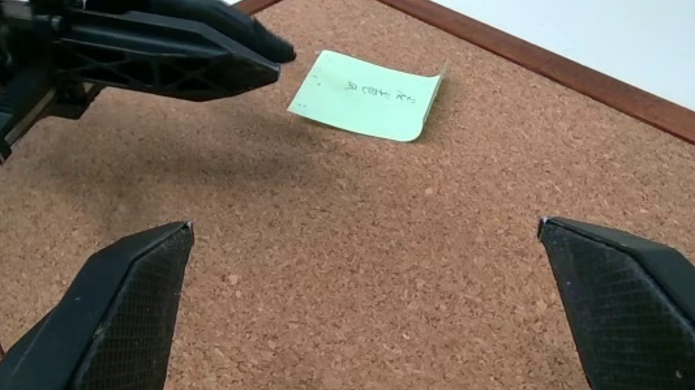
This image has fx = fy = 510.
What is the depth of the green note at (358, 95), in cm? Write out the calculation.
Real size ≈ 6.7 cm
Edges: (300, 88), (431, 104)
Apparent size = √((431 − 300)² + (104 − 88)²) = 132 px
Distance = focal length × real size / apparent size = 510 × 6.7 / 132 = 25.9 cm
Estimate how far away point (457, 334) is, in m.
0.17
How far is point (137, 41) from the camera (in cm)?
16.6
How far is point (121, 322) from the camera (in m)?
0.07
